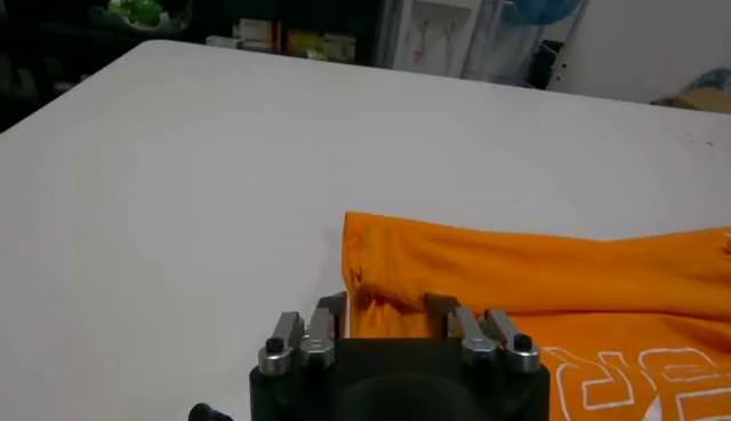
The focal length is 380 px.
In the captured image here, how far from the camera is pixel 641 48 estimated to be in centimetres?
191.4

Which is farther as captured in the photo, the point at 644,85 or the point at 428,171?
the point at 644,85

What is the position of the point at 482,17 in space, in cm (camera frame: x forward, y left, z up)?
(177.1, -54.0, 93.0)

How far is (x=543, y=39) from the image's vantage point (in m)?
1.823

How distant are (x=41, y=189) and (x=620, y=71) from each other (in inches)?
96.19

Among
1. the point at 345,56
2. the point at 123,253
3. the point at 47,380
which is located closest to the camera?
the point at 47,380

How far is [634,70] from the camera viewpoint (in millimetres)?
1978

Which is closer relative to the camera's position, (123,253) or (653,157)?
(123,253)

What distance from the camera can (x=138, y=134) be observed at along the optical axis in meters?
0.354

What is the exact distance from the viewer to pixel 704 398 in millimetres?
233

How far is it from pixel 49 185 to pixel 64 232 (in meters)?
0.062

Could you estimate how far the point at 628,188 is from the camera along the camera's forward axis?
1.352 ft

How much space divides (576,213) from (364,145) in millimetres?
219

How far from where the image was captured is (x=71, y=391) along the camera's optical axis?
17.2cm

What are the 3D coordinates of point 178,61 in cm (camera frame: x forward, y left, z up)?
(51.2, 26.2, 21.0)

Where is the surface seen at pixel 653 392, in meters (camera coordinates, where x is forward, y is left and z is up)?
(0.231, -0.178, -0.111)

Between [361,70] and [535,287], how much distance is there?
0.456 m

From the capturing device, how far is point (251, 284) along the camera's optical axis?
235 mm

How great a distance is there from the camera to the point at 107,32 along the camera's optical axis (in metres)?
1.499

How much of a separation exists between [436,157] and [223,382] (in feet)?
0.981

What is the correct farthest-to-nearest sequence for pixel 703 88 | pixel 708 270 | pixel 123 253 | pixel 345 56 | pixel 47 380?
1. pixel 703 88
2. pixel 345 56
3. pixel 708 270
4. pixel 123 253
5. pixel 47 380

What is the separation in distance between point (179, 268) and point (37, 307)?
2.82 inches

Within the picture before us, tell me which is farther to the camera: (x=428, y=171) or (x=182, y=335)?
(x=428, y=171)
